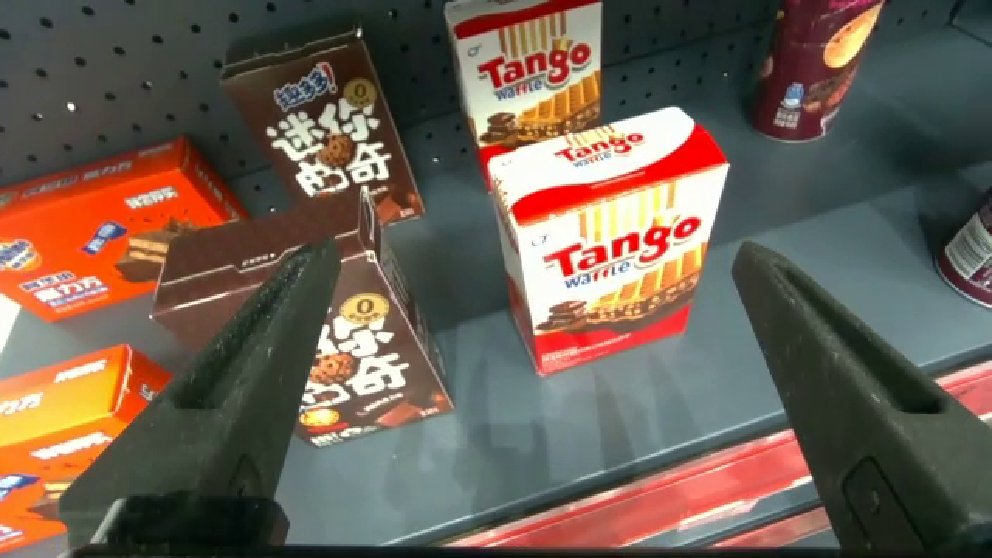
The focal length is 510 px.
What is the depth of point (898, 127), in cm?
41.4
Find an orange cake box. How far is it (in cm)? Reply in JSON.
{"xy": [95, 217], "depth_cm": 35.7}
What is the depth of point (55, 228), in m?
0.358
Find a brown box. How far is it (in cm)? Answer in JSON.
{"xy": [298, 78], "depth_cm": 31.5}
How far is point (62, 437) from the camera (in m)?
0.234
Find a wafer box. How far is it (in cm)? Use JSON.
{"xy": [608, 192], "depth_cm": 21.4}
